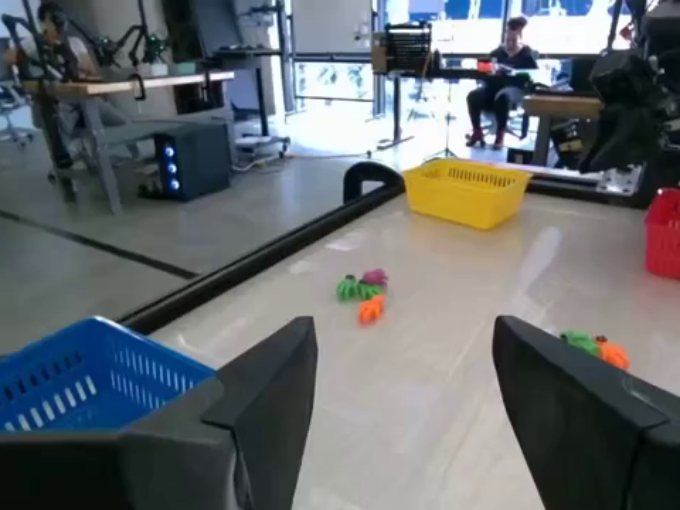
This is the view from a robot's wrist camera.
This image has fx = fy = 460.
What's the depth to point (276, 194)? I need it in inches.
about 133.0 inches

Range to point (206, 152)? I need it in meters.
about 3.309 meters

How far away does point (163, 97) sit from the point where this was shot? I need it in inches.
about 132.1 inches

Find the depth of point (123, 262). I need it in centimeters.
about 239.6 centimeters

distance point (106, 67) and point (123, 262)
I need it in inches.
about 50.5 inches

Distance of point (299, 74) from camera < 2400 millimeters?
no

